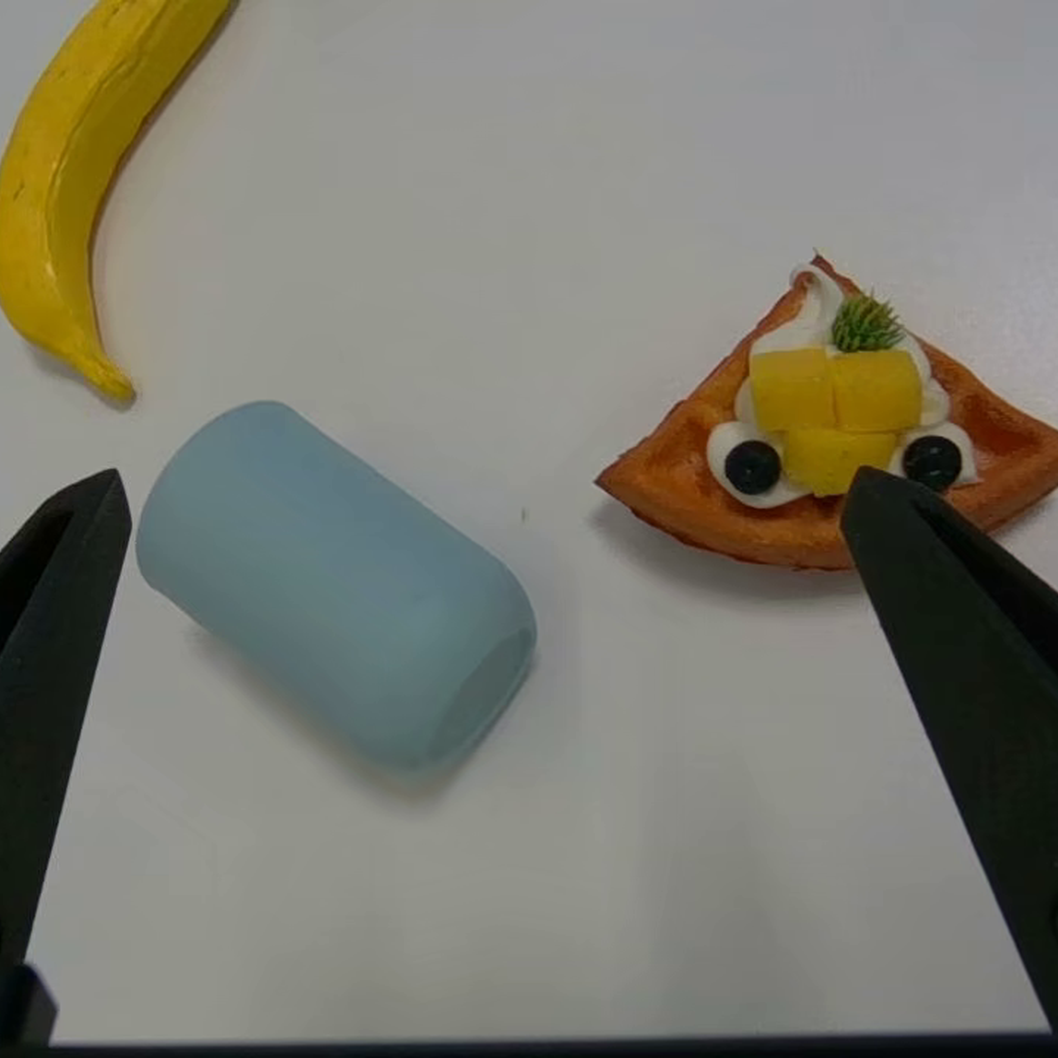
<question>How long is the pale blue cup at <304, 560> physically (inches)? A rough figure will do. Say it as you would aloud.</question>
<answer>Five inches.</answer>
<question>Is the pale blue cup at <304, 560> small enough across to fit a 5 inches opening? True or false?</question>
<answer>True.</answer>
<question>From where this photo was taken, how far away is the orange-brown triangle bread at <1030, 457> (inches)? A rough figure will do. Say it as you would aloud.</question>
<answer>Nine inches.</answer>
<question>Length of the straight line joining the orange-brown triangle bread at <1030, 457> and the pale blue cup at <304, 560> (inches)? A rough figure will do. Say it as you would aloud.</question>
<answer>Seven inches.</answer>
